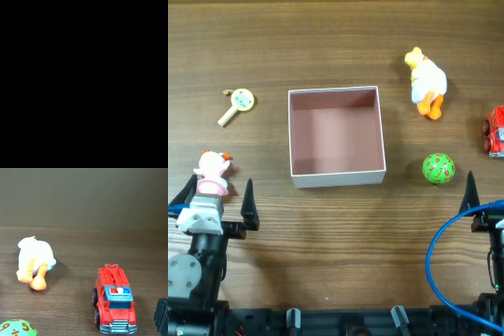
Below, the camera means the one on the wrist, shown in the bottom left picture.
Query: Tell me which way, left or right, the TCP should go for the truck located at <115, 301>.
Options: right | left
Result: right
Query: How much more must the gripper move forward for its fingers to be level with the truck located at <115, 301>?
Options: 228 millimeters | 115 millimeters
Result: 115 millimeters
